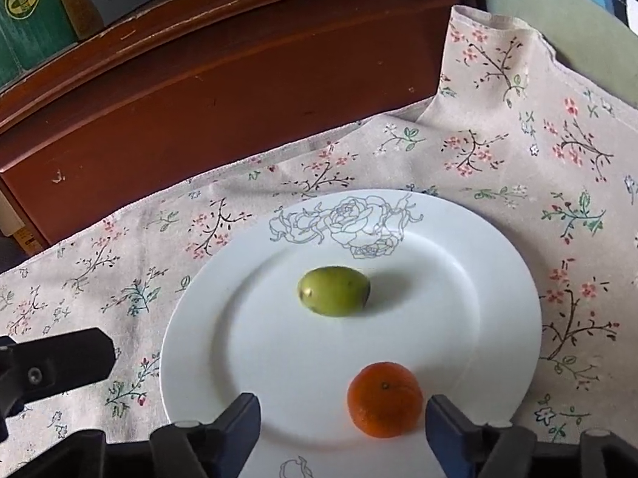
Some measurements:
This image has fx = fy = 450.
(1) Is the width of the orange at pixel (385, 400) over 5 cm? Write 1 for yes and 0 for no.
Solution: 0
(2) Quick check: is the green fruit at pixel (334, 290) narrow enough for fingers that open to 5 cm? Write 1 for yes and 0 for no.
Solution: 1
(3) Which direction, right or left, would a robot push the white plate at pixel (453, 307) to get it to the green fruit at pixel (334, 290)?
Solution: Left
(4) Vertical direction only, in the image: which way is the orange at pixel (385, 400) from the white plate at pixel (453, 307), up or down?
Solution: Down
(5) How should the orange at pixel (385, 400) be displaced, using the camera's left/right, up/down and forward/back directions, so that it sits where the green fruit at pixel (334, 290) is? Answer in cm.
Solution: 2.1 cm to the left, 4.5 cm up and 5.4 cm forward
